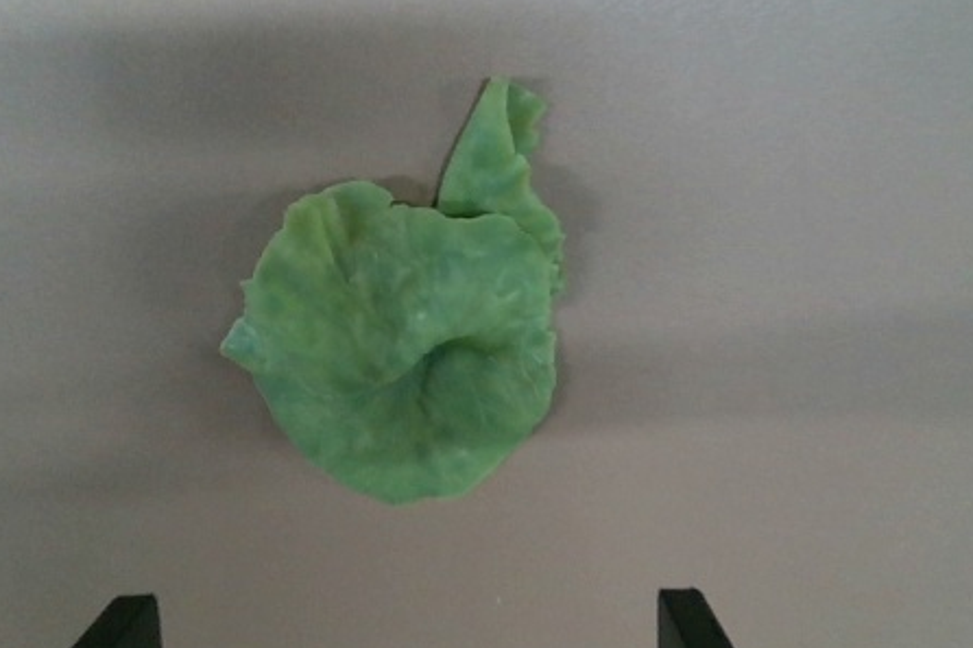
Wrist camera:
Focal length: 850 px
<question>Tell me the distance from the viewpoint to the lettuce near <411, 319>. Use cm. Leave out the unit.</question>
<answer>23.5</answer>
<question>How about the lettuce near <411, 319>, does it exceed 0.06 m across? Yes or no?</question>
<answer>Yes.</answer>
